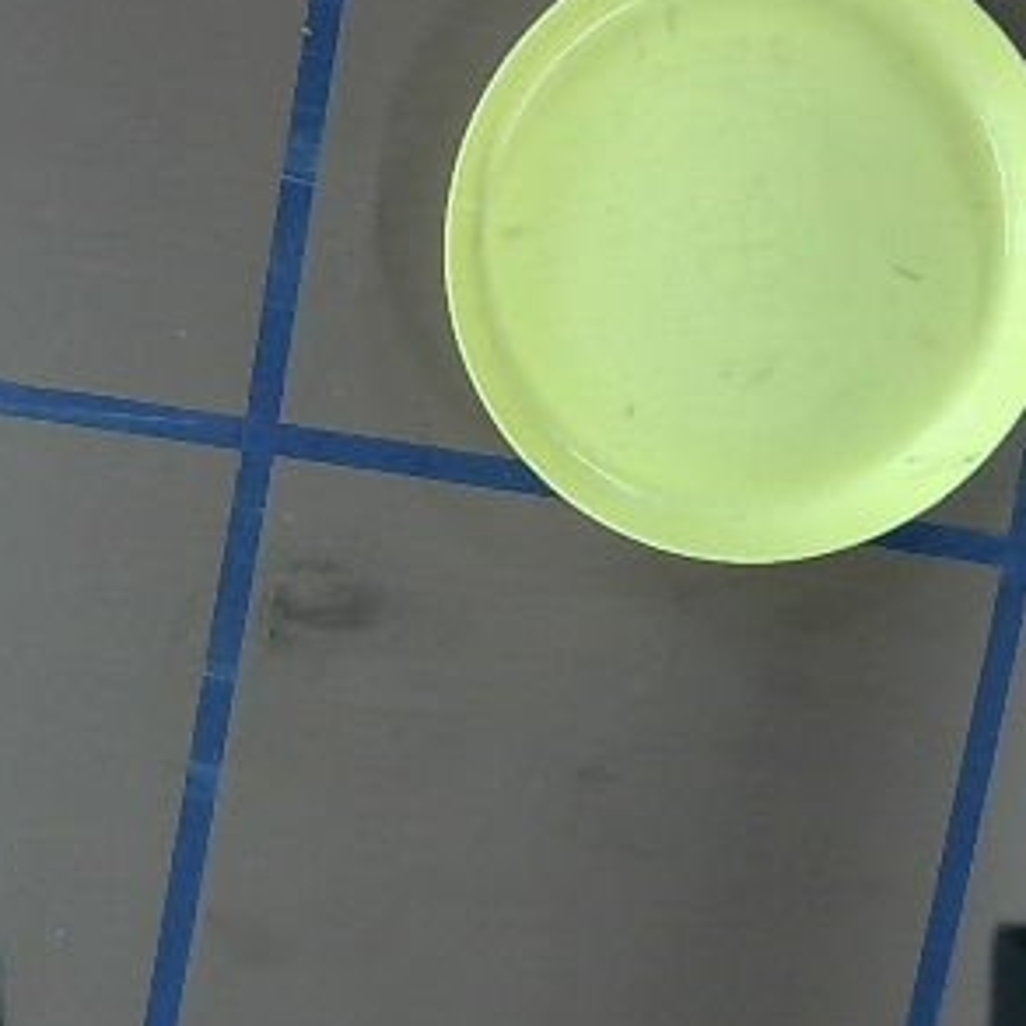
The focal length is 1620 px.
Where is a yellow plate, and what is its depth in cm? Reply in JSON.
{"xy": [765, 236], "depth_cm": 48.0}
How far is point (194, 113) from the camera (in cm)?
47.0
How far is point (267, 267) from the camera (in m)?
0.476
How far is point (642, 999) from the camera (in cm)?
50.6
